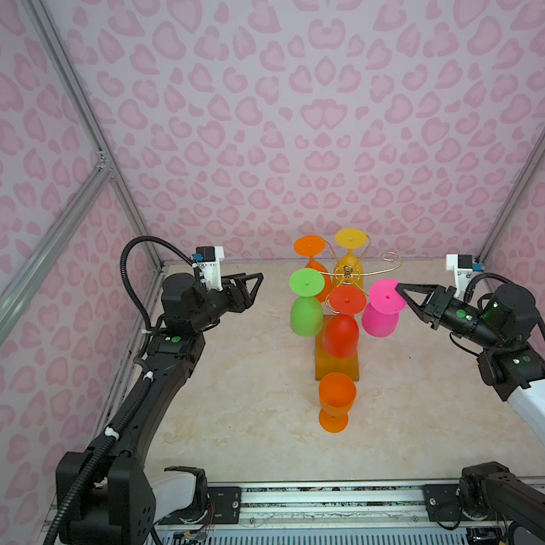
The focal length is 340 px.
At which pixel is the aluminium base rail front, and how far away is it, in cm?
(400, 505), 76.4 cm
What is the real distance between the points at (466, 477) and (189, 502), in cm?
54.1
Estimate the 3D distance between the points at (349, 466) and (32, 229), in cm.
87.5
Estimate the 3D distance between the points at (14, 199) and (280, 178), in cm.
63.3
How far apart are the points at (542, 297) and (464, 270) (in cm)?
52.1
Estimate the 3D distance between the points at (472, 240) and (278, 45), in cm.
87.5
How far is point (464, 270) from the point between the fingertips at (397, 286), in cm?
12.4
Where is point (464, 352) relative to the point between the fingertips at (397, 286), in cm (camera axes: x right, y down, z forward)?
10.1, 11.8, -6.4
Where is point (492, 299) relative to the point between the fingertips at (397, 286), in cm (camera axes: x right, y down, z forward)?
11.3, 2.2, -13.6
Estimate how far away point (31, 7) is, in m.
0.68
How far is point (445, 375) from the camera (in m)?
0.95
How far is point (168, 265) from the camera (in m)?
1.24
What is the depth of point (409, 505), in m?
0.76
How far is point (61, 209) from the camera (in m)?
0.79
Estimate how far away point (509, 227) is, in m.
1.11
